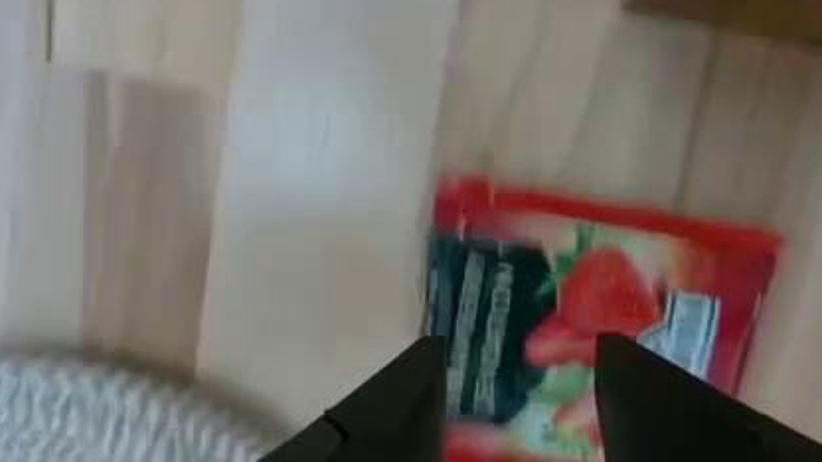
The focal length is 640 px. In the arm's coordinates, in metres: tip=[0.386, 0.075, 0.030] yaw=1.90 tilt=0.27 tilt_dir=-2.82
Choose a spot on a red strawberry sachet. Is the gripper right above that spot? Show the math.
Red strawberry sachet: at (556, 269)
Going straight down, the gripper lands at: (513, 332)
Offset right in the picture ~ 0.010 m
Offset up in the picture ~ 0.014 m
Picture right, in the arm's axes = (cos(yaw), sin(yaw)) = (cos(1.90), sin(1.90)) = (-0.323, 0.946)
Picture up, in the arm's axes = (-sin(yaw), cos(yaw)) = (-0.946, -0.323)
Move = offset right * picture right + offset up * picture up = 0.010 * (-0.323, 0.946) + 0.014 * (-0.946, -0.323) = (-0.016, 0.005) m
Goal = tip + move = (0.386, 0.075) + (-0.016, 0.005) = (0.370, 0.080) m
Distance to move = sqrt((-0.016)**2 + 0.005**2) = 0.017 m
Lined up (within 0.02 m)? 0.017 < 0.02, so yes
